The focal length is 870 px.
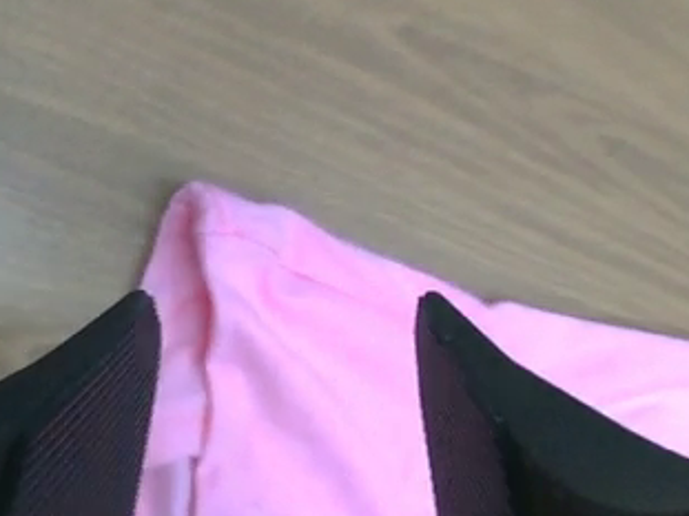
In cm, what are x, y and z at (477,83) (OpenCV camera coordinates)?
(5.7, -7.6, 37.3)

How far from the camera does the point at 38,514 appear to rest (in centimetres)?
9.6

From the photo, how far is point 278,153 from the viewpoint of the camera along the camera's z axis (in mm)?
325

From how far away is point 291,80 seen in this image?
0.328 m

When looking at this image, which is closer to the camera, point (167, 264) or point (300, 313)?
point (167, 264)

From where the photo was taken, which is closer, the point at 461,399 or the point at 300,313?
the point at 461,399

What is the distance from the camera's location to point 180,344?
0.973 feet

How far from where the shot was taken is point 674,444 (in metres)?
0.422

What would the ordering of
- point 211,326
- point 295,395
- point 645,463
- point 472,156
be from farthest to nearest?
point 472,156 → point 295,395 → point 211,326 → point 645,463

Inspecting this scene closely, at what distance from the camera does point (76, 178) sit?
0.942 ft

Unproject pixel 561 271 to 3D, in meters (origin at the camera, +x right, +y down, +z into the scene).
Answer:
(0.097, 0.005, 0.394)

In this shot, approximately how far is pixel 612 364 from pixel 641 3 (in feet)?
0.584

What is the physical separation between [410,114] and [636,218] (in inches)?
5.32

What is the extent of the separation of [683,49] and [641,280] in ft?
0.402

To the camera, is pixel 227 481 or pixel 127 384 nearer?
pixel 127 384

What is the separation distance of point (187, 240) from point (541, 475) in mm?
231

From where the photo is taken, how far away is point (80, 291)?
0.287 meters

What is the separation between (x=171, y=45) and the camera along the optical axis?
305 millimetres

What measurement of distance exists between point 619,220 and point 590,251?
2.4 centimetres

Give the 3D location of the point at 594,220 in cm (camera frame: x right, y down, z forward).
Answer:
(11.6, -1.8, 40.5)

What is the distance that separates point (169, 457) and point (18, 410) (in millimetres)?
212

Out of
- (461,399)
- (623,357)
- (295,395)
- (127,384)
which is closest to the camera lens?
(461,399)

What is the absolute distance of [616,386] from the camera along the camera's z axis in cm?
40.5
